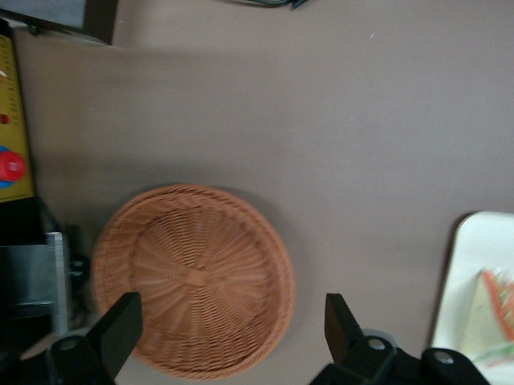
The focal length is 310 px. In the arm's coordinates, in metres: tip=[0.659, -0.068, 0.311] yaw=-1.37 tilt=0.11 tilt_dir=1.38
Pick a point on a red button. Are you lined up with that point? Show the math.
Red button: at (11, 160)
Spot straight below the gripper: (269, 206)
Error right in the image ≈ -0.341 m
Error up in the image ≈ 0.070 m
Image right, in the arm's axes = (cos(yaw), sin(yaw)) = (cos(-1.37), sin(-1.37)) = (0.199, -0.980)
Image up, in the arm's axes = (-sin(yaw), cos(yaw)) = (0.980, 0.199)
Move = error right × image right + error up × image up = -0.341 × (0.199, -0.980) + 0.070 × (0.980, 0.199) = (0.001, 0.348) m
Target = tip + move = (0.659, -0.068) + (0.001, 0.348) = (0.660, 0.280) m
Length of the move = √(0.001² + 0.348²) = 0.348 m
Lined up (within 0.02 m)? 0.348 ≥ 0.02, so no
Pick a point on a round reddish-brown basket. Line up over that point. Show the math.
Round reddish-brown basket: at (207, 264)
Spot straight below the gripper: (269, 206)
Error right in the image ≈ -0.093 m
Error up in the image ≈ -0.088 m
Image right, in the arm's axes = (cos(yaw), sin(yaw)) = (cos(-1.37), sin(-1.37)) = (0.199, -0.980)
Image up, in the arm's axes = (-sin(yaw), cos(yaw)) = (0.980, 0.199)
Move = error right × image right + error up × image up = -0.093 × (0.199, -0.980) + (-0.088) × (0.980, 0.199) = (-0.105, 0.074) m
Target = tip + move = (0.659, -0.068) + (-0.105, 0.074) = (0.554, 0.006) m
Length of the move = √((-0.105)² + 0.074²) = 0.128 m
Lined up before moving (within 0.02 m)? 0.128 ≥ 0.02, so no
